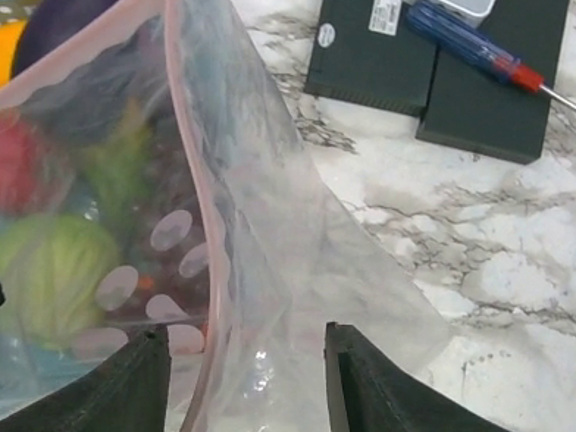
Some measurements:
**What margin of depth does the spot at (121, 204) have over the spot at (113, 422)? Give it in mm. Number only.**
319

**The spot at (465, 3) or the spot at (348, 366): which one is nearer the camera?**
spot at (348, 366)

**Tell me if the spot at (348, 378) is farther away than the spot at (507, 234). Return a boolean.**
false

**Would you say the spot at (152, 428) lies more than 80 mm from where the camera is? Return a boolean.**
true

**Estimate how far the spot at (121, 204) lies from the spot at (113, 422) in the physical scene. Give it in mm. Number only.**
334

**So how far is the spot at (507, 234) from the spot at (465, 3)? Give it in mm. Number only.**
191

